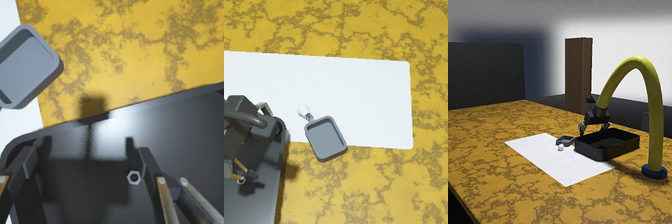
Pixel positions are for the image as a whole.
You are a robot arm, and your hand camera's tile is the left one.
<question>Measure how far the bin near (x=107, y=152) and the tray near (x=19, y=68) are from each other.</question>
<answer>0.162 m</answer>
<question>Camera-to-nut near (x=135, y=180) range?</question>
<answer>0.197 m</answer>
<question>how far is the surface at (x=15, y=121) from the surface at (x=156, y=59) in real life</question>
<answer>0.206 m</answer>
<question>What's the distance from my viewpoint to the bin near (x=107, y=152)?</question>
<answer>0.201 m</answer>
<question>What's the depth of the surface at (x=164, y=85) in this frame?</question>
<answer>0.210 m</answer>
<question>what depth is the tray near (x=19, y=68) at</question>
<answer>0.196 m</answer>
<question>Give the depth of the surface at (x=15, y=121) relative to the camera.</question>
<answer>0.198 m</answer>
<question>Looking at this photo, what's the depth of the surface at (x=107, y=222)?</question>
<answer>0.199 m</answer>
